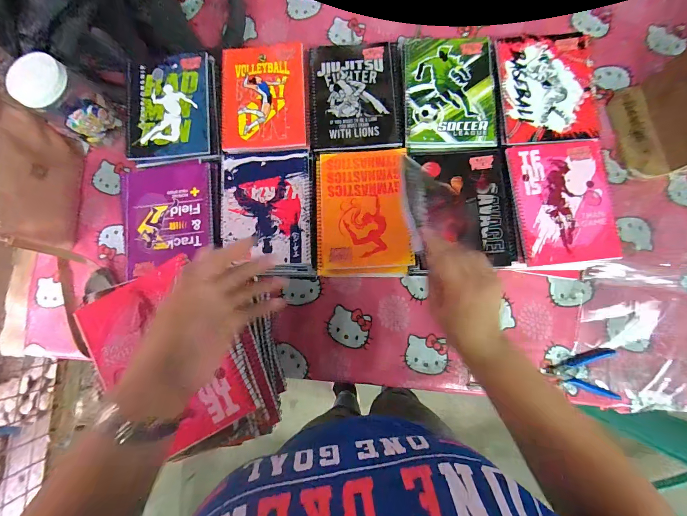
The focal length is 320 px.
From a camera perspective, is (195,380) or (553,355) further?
(553,355)

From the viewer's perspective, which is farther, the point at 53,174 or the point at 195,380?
the point at 53,174

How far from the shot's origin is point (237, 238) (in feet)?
1.76

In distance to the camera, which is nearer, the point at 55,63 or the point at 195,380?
the point at 195,380

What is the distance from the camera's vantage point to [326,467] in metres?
0.25

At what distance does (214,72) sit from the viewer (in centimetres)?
58.7

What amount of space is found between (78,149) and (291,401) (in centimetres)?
103.2

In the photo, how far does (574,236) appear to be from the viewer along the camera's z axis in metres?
0.51

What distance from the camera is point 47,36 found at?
1.986 feet

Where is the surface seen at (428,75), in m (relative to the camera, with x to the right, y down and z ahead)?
(0.148, -0.318, 0.554)

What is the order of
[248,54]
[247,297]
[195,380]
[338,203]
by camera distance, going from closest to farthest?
[195,380], [247,297], [338,203], [248,54]

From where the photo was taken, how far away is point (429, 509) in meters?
0.21

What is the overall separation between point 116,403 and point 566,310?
0.69 m

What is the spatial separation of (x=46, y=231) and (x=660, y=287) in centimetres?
113.8

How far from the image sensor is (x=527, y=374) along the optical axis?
352 mm

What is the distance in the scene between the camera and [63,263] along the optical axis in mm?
652

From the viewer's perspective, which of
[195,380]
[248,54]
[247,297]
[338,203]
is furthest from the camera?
[248,54]

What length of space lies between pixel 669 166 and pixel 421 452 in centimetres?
72.3

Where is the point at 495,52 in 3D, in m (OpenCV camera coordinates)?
(0.265, -0.359, 0.555)

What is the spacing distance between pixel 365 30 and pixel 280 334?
0.67 m

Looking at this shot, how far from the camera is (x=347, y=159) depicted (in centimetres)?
54.3

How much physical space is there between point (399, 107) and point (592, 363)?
576mm

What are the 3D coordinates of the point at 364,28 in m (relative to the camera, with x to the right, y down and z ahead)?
(0.045, -0.497, 0.687)
